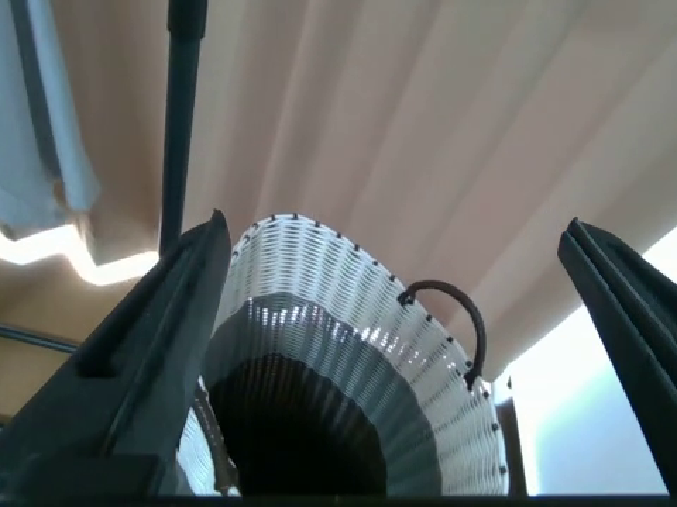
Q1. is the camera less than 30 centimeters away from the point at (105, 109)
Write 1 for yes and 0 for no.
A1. 0

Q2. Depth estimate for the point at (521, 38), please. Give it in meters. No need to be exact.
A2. 0.56 meters

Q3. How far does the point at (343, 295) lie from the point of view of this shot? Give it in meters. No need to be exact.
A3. 0.69 meters

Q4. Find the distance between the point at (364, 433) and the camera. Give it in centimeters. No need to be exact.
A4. 76 centimeters

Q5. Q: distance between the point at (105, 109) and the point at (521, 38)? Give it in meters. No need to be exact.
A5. 0.58 meters

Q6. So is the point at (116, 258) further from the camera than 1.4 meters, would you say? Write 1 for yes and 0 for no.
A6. 0

